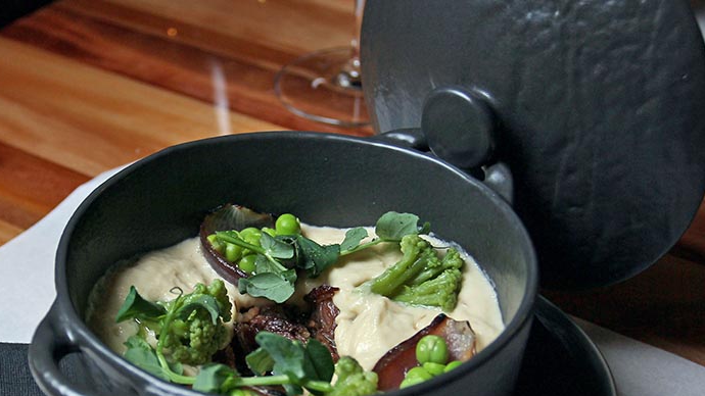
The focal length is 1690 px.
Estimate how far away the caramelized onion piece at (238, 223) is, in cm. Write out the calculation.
Edges: (269, 214), (230, 283)
True span ≈ 3.3 cm
Span in the image = sqrt((269 - 230)^2 + (283 - 214)^2) = 79 px
Distance = focal length * true span / span in the image = 1690 * 3.3 / 79 = 70.6 cm
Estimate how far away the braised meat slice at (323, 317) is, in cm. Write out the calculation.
Edges: (332, 287), (336, 360)
True span ≈ 2.9 cm
Span in the image = sqrt((336 - 332)^2 + (360 - 287)^2) = 73 px
Distance = focal length * true span / span in the image = 1690 * 2.9 / 73 = 67.1 cm
